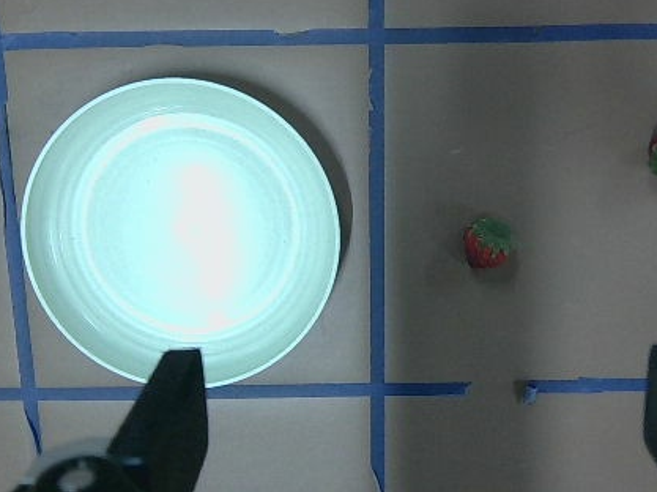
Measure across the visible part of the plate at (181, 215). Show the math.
Physical size ≈ 19.7 cm
Opposite edges: (23, 219), (339, 241)
Size in pixels = √((339 − 23)² + (241 − 219)²) = 317 px
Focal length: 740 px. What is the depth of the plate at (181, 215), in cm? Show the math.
Depth = focal length × physical size ÷ size in pixels = 740 × 19.7 ÷ 317 = 46.0 cm
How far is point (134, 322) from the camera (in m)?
0.48
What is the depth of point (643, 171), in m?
0.48
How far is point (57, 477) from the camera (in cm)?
9.7
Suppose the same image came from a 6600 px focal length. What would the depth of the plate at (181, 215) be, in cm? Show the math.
Depth = focal length × physical size ÷ size in pixels = 6600 × 19.7 ÷ 317 = 410.2 cm
